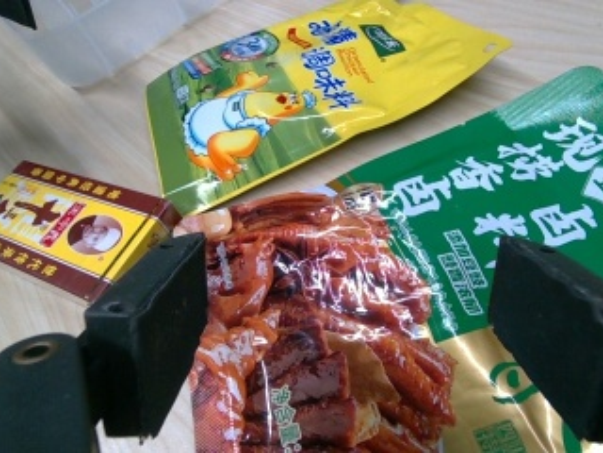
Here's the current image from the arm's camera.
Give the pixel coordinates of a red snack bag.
325,348
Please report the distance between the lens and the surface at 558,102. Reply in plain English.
The distance from the camera to the surface at 558,102 is 8 inches.
